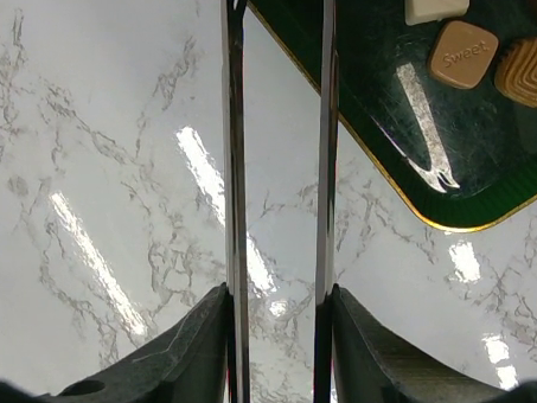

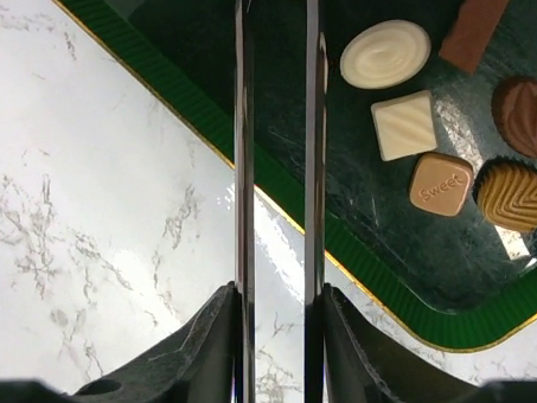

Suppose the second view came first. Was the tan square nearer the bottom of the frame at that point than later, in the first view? yes
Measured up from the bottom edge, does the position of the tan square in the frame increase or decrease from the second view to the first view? increase
